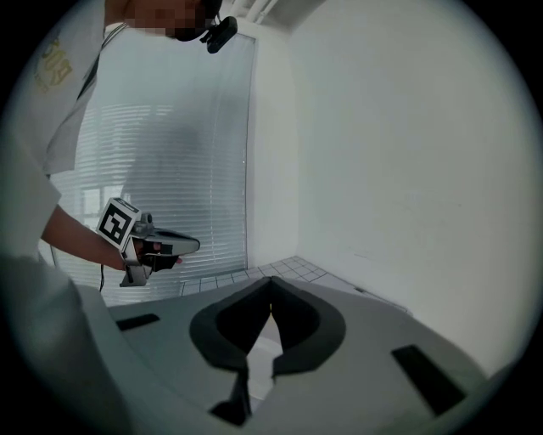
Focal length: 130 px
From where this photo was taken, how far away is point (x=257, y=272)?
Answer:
approximately 553 mm
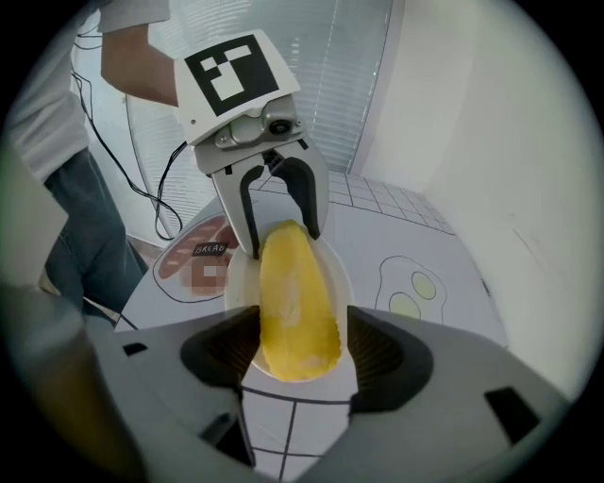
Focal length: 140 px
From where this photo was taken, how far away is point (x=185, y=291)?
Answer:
approximately 125 mm
